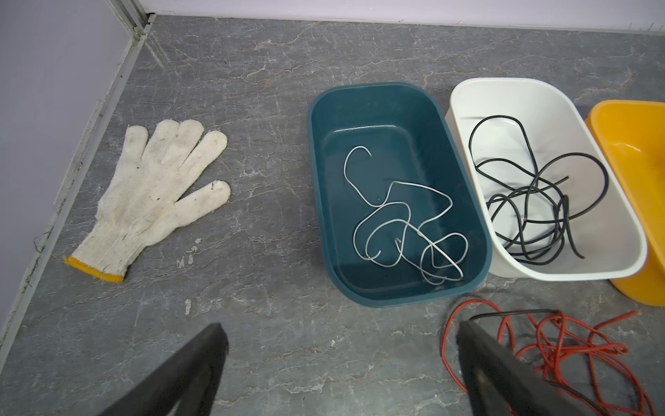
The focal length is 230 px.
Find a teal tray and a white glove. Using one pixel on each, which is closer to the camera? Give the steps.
Teal tray: pixel (378, 107), depth ≈ 32.4 cm
White glove: pixel (154, 194), depth ≈ 29.0 cm
Comparison: 29.0 < 32.4
Answer: white glove
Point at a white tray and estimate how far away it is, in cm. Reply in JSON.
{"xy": [504, 94], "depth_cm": 32.7}
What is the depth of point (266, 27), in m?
0.435
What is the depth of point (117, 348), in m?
0.237
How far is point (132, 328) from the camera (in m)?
0.244
